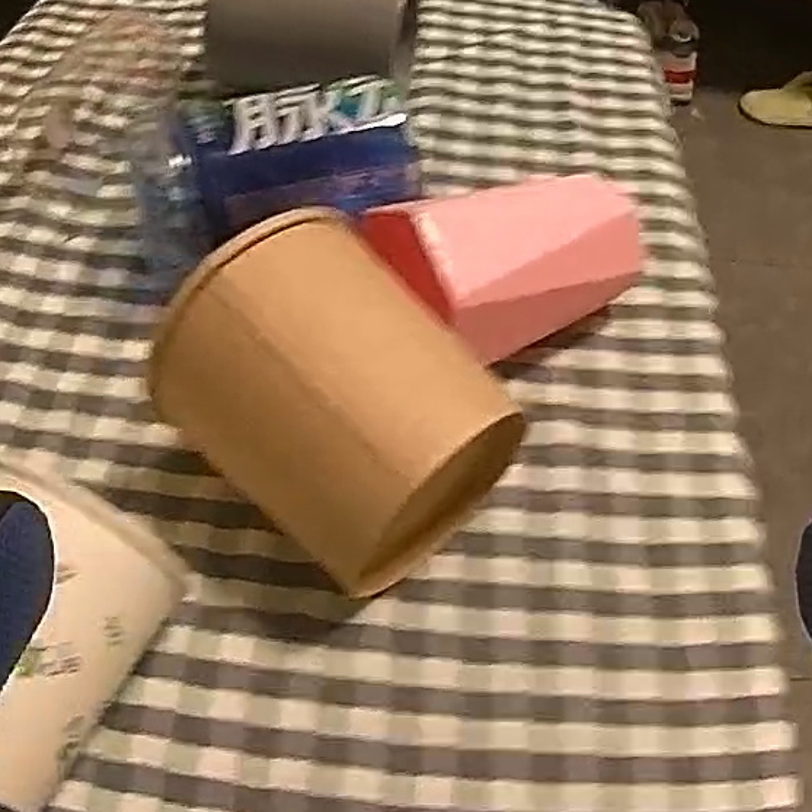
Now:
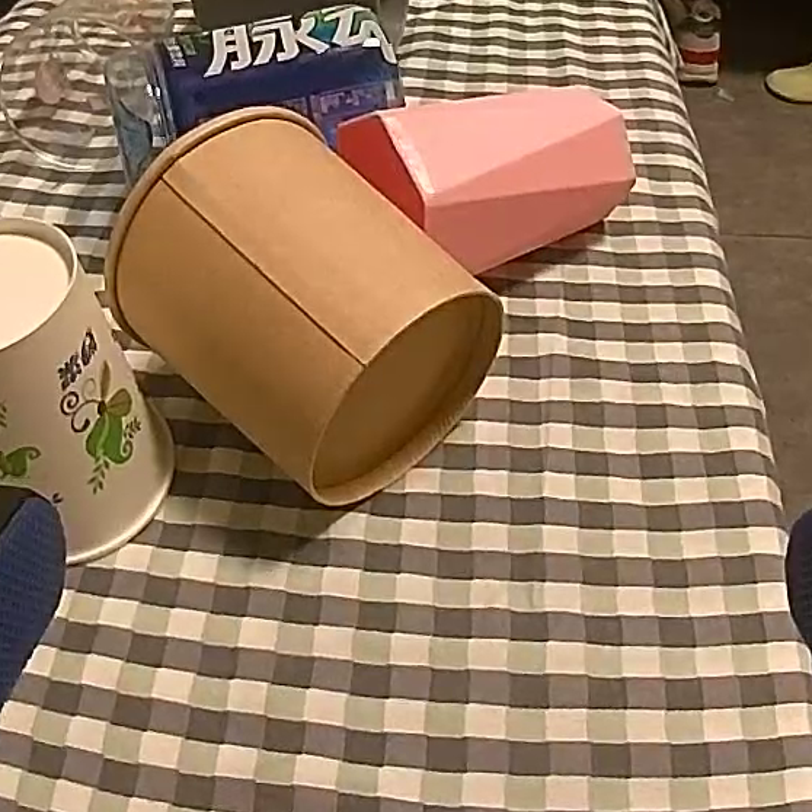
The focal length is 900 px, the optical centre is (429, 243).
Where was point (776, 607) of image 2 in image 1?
[767, 690]
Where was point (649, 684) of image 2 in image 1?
[653, 761]
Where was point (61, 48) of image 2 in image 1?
[66, 82]
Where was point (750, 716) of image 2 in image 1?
[740, 789]
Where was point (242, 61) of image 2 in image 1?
[268, 139]
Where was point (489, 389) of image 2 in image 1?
[506, 478]
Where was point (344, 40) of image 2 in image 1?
[368, 119]
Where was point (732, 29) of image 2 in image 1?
[708, 47]
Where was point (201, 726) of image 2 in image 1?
[247, 802]
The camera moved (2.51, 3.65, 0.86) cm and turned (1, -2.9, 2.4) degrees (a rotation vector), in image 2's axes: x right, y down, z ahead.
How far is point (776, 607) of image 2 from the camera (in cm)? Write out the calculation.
Same point in image 1: (767, 690)
Lens distortion: too large to triangulate
Estimated depth ≈ 22.2 cm
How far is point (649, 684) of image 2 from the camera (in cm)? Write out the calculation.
Same point in image 1: (653, 761)
Lens distortion: too large to triangulate
Estimated depth ≈ 20.8 cm
